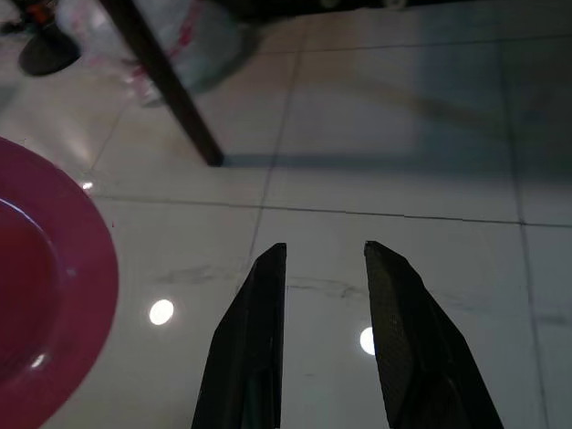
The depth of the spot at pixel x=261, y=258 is 10.0 cm.
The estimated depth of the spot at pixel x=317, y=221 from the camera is 86.5 cm.
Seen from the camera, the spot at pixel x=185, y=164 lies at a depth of 102.8 cm.
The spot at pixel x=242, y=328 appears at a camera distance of 7.3 cm.
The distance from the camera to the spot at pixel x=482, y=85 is 92.9 cm.
